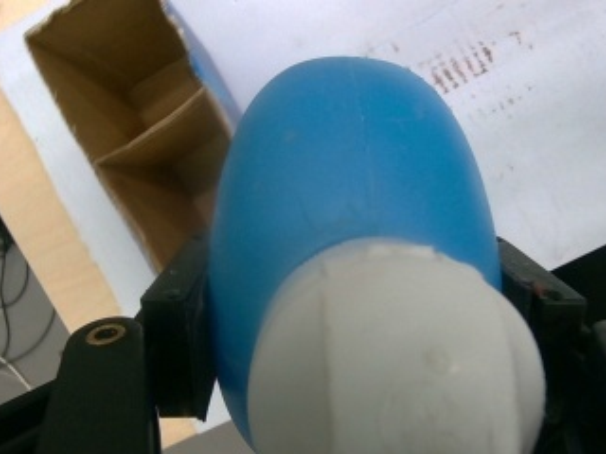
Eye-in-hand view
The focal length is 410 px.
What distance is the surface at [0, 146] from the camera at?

46.9 cm

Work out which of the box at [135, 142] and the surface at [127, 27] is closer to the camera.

the box at [135, 142]

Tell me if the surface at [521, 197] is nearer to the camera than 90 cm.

yes

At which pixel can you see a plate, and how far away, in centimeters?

no plate visible

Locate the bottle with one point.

[355, 178]

